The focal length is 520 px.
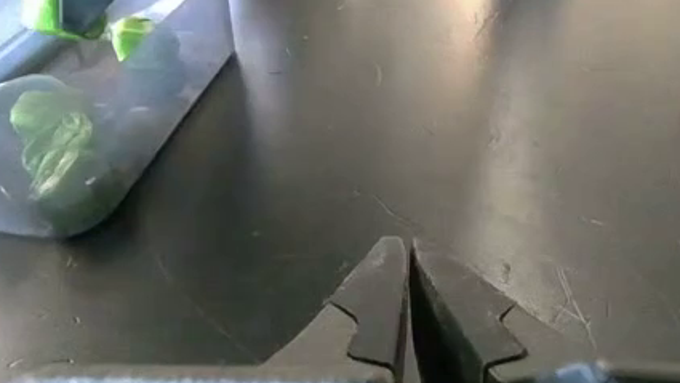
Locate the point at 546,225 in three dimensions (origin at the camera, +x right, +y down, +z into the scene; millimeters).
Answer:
(83, 14, 205)

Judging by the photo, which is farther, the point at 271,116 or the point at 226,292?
the point at 271,116

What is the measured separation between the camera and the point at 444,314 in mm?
75

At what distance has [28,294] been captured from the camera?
21.2cm

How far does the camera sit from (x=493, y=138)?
0.25 metres

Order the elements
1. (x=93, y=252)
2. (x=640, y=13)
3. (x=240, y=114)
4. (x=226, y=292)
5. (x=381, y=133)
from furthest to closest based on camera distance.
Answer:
(x=640, y=13) > (x=240, y=114) > (x=381, y=133) > (x=93, y=252) > (x=226, y=292)

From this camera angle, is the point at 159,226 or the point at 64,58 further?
the point at 64,58

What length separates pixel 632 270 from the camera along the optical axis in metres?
0.19

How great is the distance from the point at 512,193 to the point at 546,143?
0.125 ft

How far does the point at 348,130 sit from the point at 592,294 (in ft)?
0.45

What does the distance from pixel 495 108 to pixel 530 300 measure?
0.12 metres

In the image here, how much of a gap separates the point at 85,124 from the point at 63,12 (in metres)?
0.08

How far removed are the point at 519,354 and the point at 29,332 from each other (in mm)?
197

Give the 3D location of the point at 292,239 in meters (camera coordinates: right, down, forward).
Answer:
(-0.019, 0.020, 0.216)

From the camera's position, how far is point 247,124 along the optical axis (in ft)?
0.91

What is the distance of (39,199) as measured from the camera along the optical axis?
216 millimetres

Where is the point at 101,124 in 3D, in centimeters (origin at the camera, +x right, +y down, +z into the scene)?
(-10.3, -2.9, 22.8)

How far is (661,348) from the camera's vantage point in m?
0.17

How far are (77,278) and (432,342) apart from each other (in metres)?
0.18

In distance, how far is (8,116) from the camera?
0.19 metres

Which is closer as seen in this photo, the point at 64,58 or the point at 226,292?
the point at 226,292

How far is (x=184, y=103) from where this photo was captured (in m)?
0.28

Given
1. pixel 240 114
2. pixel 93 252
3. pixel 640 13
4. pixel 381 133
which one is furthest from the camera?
pixel 640 13
